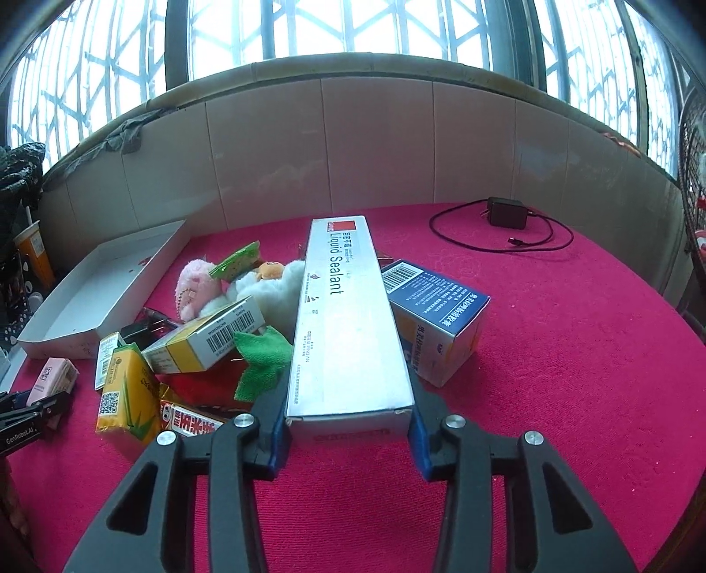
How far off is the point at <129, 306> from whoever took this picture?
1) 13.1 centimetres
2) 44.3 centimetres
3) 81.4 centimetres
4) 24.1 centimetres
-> 4
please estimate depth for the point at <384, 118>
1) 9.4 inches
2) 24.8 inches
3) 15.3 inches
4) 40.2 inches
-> 3
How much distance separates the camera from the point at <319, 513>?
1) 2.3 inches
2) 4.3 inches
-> 2
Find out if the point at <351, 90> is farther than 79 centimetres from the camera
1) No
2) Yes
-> 1
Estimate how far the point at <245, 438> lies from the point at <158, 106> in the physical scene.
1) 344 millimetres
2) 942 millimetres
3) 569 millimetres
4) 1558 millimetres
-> 3
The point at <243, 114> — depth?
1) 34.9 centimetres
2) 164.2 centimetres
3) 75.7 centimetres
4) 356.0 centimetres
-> 1
